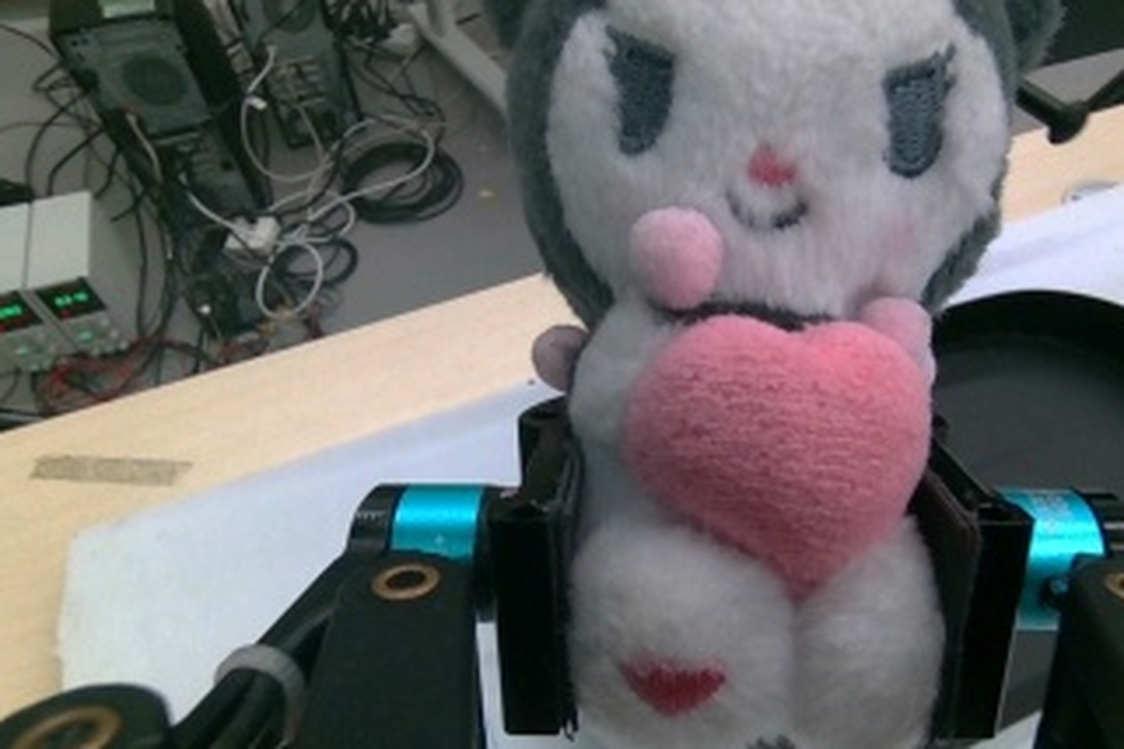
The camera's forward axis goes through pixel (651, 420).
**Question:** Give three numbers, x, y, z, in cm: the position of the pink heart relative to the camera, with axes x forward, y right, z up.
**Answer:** [5.7, 0.9, -0.1]

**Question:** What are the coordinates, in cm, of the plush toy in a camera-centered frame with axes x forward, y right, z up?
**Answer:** [5.9, 0.8, 0.5]

